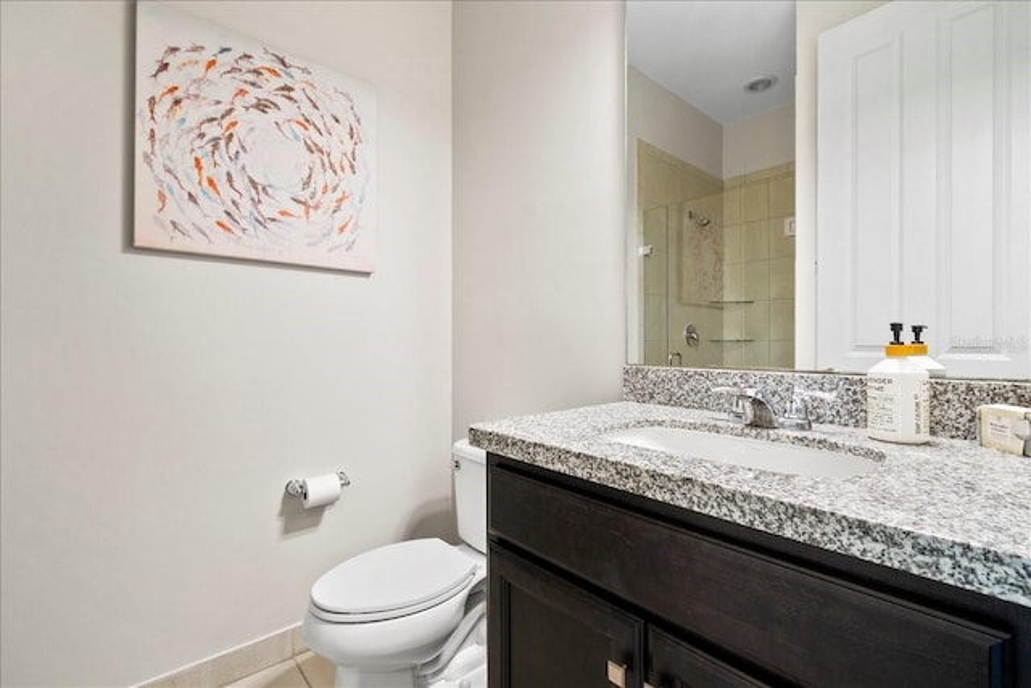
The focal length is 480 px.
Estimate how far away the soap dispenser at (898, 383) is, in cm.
79.3
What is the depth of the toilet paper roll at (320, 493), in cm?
154.7
